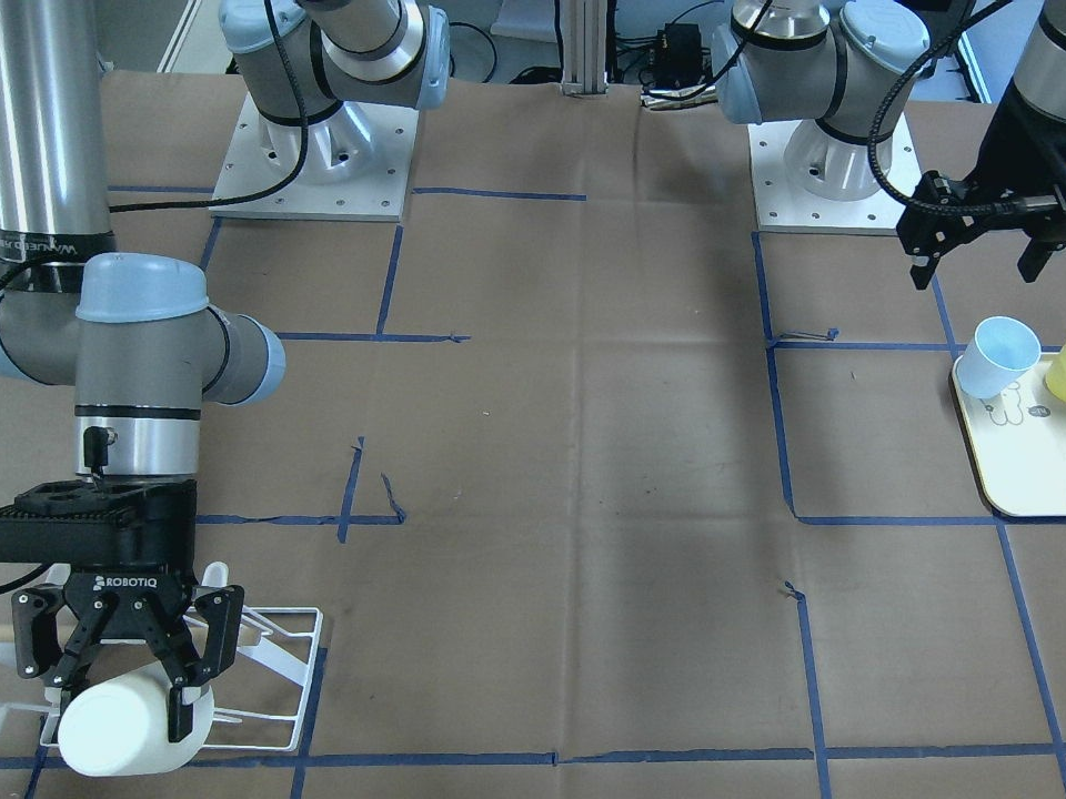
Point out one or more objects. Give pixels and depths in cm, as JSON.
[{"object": "cream plastic tray", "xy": [1032, 448], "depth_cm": 92.2}]
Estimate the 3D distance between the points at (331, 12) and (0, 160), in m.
0.32
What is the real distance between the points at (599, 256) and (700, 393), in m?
0.24
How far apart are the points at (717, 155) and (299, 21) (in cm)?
56.8
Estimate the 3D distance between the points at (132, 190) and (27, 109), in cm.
55.9
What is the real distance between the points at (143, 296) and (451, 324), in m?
0.48
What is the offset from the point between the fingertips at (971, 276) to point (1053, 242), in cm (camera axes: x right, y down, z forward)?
4.4, -1.9, -4.3
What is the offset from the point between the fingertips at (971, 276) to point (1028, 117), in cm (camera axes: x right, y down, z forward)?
-2.8, -7.5, -14.9
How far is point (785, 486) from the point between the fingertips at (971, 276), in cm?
34.0
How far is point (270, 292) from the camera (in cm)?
98.8
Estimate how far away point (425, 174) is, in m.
1.10
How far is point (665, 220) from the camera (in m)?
1.08
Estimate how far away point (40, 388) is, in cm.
90.5
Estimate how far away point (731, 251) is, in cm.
105.4
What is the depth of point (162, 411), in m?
0.52
